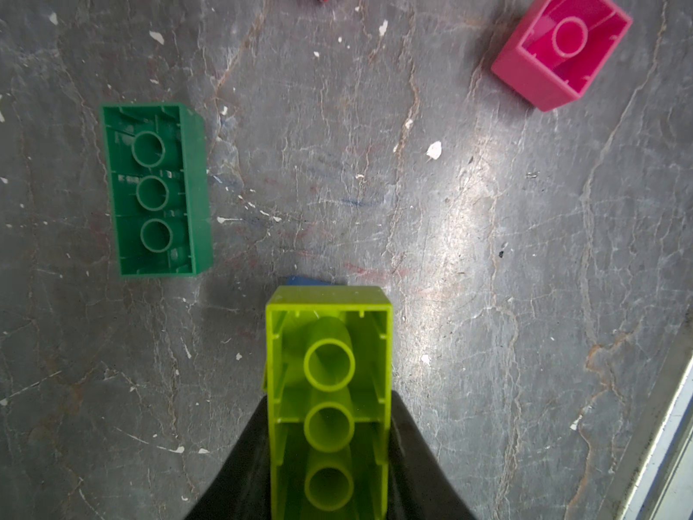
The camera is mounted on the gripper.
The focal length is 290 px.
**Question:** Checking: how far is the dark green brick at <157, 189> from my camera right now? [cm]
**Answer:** 11.4

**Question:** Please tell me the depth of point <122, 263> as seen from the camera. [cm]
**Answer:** 11.3

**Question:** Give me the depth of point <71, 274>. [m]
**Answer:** 0.134

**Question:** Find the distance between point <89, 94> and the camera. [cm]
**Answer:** 12.1

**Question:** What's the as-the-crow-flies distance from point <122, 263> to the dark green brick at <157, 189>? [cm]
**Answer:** 3.1

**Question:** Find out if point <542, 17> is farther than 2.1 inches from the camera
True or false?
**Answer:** True.

